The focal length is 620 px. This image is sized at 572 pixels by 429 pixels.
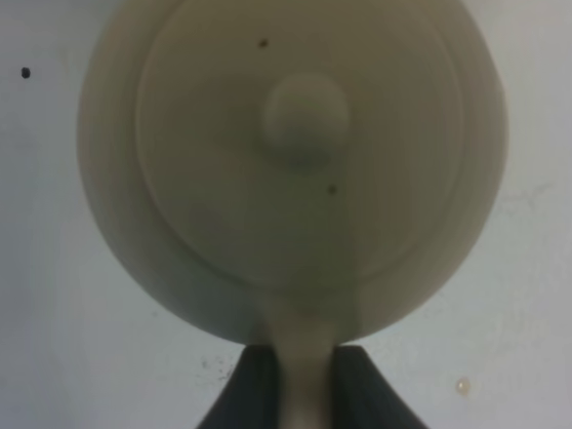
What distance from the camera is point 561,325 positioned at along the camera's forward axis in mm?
231

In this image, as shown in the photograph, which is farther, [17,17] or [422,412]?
[422,412]

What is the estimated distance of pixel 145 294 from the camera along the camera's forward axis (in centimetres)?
22.2

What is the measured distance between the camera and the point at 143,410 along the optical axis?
0.239 meters

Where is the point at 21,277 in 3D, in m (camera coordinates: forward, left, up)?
(0.218, 0.092, -0.022)

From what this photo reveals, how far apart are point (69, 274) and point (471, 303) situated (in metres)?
0.143

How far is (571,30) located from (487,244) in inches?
2.91

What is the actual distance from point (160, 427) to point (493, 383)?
0.128m

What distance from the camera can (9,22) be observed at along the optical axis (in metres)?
0.187

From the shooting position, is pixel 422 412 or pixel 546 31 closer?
pixel 546 31

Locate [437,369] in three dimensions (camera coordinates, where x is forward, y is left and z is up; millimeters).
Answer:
(236, -57, -58)

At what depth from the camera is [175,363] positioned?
23.2 centimetres

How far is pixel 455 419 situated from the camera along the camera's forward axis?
244 mm

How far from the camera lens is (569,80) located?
0.199 meters

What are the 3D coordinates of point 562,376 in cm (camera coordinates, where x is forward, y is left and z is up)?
(23.8, -10.4, -6.1)

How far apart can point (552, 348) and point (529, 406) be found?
0.086ft

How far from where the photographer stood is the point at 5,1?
185mm

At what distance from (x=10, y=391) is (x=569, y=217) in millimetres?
210

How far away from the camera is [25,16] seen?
187 mm

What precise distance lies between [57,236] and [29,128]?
0.038m
